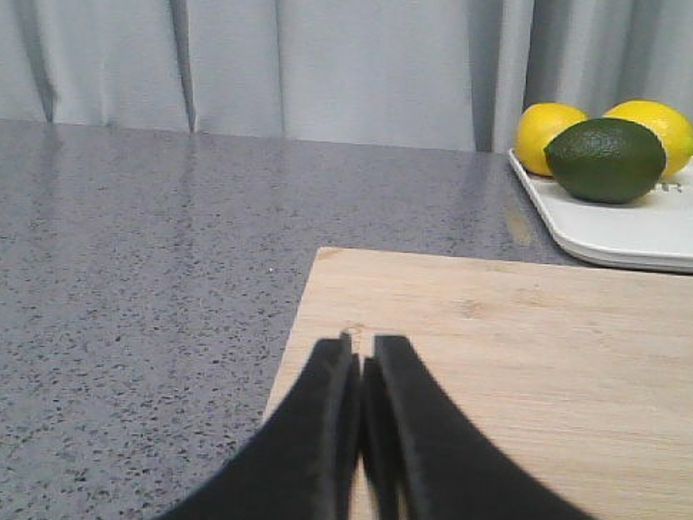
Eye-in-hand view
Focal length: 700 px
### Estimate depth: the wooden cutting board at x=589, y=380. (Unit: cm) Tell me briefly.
28.2 cm from the camera.

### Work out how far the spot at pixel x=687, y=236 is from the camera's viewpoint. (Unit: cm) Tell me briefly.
The camera is 48.1 cm from the spot at pixel x=687, y=236.

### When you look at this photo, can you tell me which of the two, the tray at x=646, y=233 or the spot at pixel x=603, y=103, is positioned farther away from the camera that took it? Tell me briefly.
The spot at pixel x=603, y=103 is the farther one.

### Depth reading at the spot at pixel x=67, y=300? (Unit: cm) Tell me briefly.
I'd say 35.7 cm.

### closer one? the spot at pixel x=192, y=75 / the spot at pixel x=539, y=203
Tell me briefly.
The spot at pixel x=539, y=203 is closer.

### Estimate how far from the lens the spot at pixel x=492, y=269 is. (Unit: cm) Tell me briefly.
Depth: 37.8 cm.

